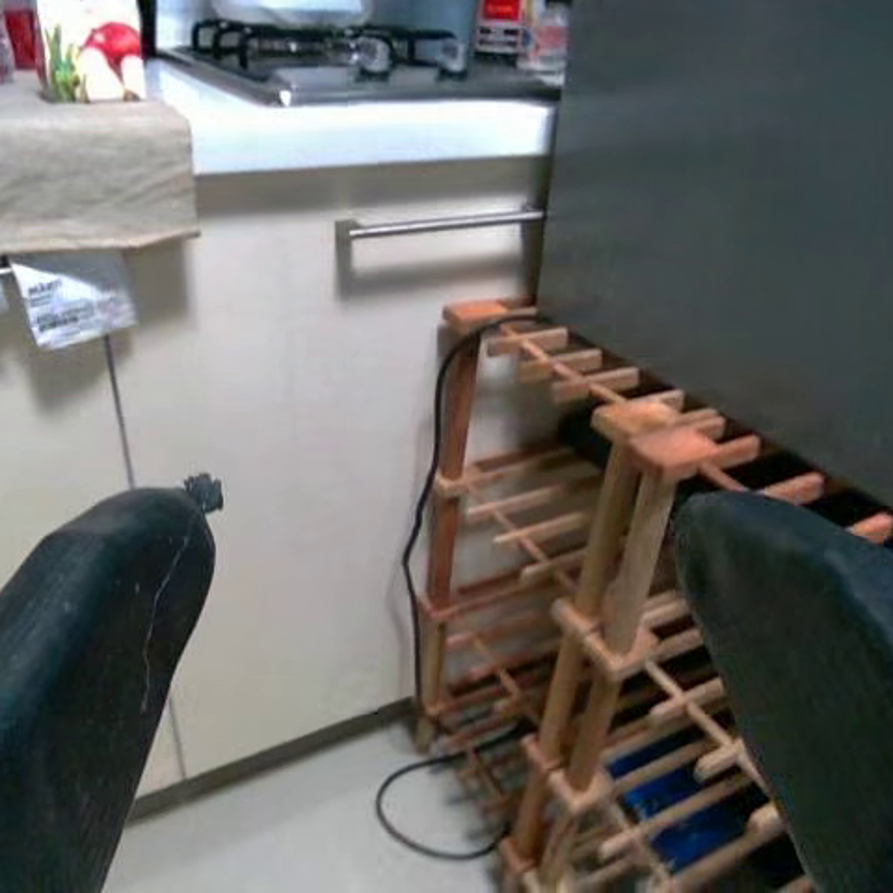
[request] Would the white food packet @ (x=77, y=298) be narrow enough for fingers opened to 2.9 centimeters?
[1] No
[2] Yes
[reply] [1]
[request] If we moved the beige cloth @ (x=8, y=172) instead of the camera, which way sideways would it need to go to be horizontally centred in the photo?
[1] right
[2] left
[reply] [1]
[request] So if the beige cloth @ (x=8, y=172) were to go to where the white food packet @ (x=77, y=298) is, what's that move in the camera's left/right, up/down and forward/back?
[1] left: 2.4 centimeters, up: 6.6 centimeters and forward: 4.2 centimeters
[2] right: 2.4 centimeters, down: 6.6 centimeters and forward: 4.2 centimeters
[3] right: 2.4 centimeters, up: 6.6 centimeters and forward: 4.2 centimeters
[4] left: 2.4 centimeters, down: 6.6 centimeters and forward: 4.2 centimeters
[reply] [2]
